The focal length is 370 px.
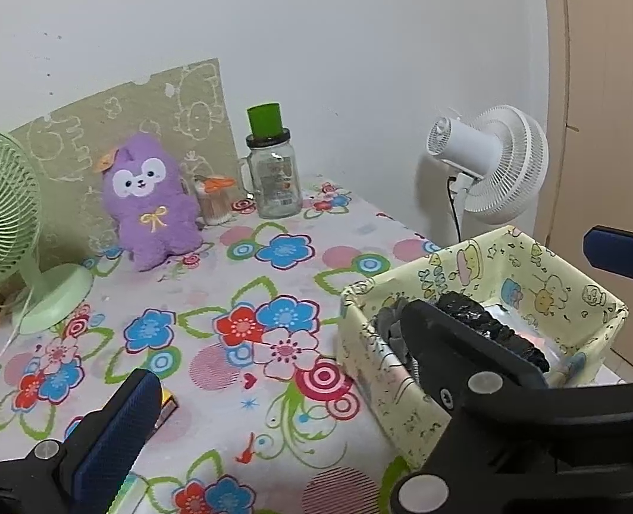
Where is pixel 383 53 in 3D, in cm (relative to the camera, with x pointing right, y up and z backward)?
(15.0, 45.4, -71.9)

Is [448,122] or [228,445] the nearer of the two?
[228,445]

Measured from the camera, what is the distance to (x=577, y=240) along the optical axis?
107.3cm

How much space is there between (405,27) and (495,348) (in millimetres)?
854

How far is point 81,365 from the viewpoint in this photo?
377mm

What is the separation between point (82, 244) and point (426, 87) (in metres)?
0.846

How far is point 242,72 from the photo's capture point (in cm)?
61.2

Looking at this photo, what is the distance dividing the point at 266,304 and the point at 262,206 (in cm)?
22.6

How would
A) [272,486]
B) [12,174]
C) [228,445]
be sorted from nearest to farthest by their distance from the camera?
[272,486] → [228,445] → [12,174]

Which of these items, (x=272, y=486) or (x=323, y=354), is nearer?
(x=272, y=486)

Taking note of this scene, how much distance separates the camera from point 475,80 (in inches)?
33.98

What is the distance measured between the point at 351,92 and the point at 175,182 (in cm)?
42.0

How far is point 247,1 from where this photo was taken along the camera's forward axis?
0.548 metres

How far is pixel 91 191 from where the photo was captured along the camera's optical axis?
57.2 cm

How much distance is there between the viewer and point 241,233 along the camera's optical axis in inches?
23.41

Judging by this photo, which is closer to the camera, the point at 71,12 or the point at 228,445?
the point at 228,445

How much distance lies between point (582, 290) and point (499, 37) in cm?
93.1

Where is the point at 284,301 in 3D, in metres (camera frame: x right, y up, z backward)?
(-0.038, -0.053, -0.437)

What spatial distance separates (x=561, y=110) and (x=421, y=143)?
59.1 cm

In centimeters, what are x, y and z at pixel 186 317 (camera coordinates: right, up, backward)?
(-16.1, -7.5, -43.1)

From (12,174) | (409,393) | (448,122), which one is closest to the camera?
(409,393)

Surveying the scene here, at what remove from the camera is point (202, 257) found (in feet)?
1.805

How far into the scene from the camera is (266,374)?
1.139 feet
